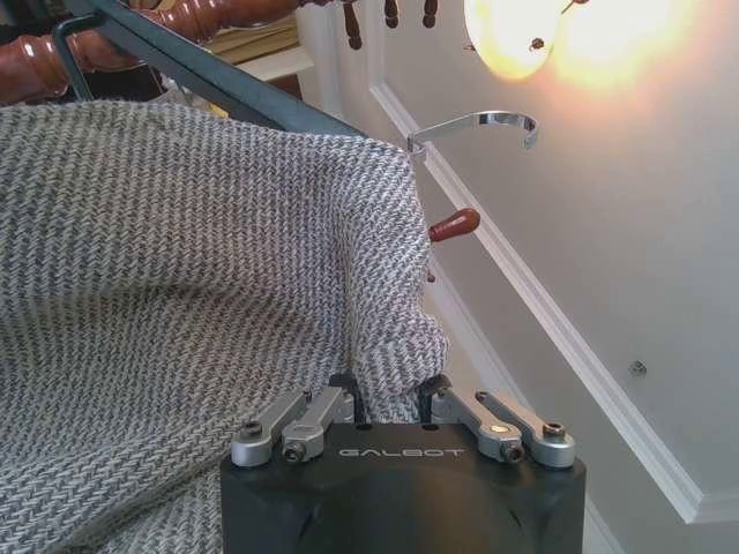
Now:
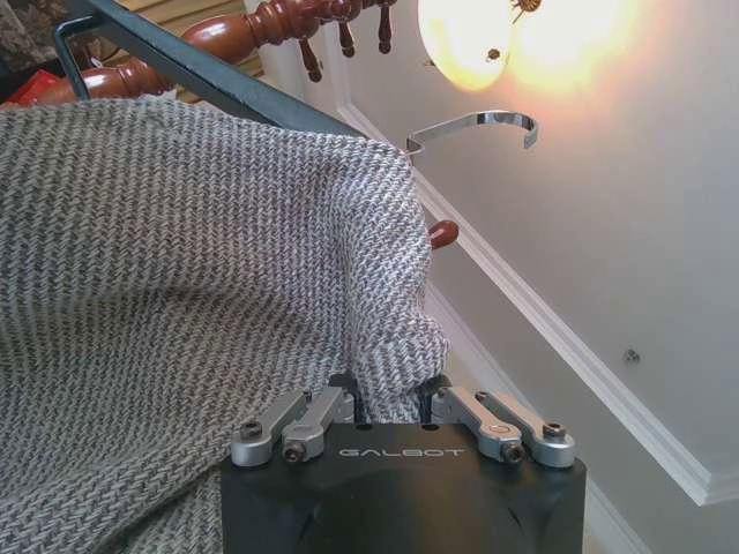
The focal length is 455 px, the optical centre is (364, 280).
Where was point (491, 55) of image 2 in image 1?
[534, 45]
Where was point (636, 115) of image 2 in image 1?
[678, 121]
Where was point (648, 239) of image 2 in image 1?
[672, 250]
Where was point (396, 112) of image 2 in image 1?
[429, 96]
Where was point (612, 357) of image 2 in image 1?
[618, 366]
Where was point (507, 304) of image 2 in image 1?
[518, 301]
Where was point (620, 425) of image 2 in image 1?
[617, 434]
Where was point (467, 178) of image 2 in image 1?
[493, 170]
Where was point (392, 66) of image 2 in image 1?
[431, 45]
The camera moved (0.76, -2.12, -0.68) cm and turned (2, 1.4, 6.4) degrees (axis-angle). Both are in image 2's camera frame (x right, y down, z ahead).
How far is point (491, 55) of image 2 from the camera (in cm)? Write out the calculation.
In image 1: (534, 45)
Lens distortion: small
Corrected for the turn = (534, 45) rotated by (-2, -1.4, -6.4) degrees = (493, 50)
Shift in y = 50 - 55 = -5 px, too small to triangulate
Depth by eye: about 170.5 cm
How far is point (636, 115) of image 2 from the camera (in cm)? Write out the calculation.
In image 1: (678, 121)
Lens distortion: small
Corrected for the turn = (678, 121) rotated by (-2, -1.4, -6.4) degrees = (640, 109)
Shift in y = 109 - 115 = -6 px, too small to triangulate
Depth by eye: about 173.0 cm
